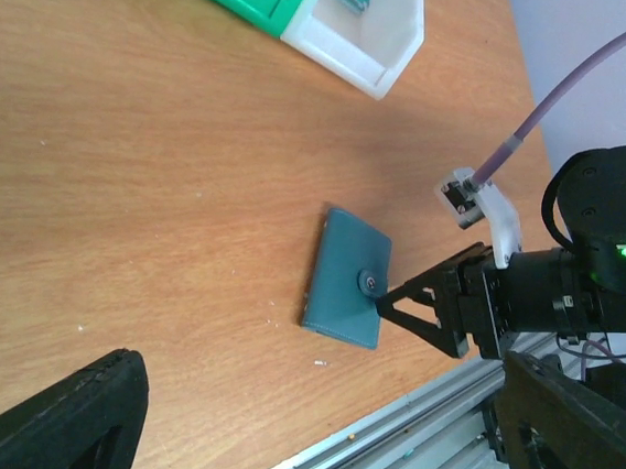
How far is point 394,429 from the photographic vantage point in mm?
392

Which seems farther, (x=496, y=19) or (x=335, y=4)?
(x=496, y=19)

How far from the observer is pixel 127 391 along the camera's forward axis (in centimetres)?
9.7

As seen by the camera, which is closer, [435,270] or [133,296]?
[133,296]

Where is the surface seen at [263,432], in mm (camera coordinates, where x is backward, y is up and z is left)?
(-310, -140, 35)

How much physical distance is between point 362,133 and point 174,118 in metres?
0.194

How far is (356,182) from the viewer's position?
41.2 cm

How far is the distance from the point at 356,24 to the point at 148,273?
13.23 inches

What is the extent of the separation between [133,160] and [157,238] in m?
0.054

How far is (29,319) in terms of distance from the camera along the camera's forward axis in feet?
0.767

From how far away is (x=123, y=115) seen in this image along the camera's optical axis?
0.929 ft

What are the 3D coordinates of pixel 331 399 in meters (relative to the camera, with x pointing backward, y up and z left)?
(-0.352, -0.133, -0.015)

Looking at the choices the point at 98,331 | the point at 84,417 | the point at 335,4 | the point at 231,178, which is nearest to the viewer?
the point at 84,417

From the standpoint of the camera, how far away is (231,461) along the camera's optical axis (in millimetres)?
292

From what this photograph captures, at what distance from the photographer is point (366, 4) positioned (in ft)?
1.463

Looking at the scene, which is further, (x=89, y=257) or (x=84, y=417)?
(x=89, y=257)

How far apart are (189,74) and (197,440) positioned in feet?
0.839

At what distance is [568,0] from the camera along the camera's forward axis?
0.710m

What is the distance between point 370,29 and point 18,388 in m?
0.417

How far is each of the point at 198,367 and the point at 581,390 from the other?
0.254m

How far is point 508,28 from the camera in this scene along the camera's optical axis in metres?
0.715

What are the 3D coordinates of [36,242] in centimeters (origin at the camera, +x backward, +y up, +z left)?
(-24.1, -0.5, 15.4)

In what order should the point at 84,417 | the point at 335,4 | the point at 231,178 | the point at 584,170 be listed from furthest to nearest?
the point at 335,4 → the point at 231,178 → the point at 584,170 → the point at 84,417
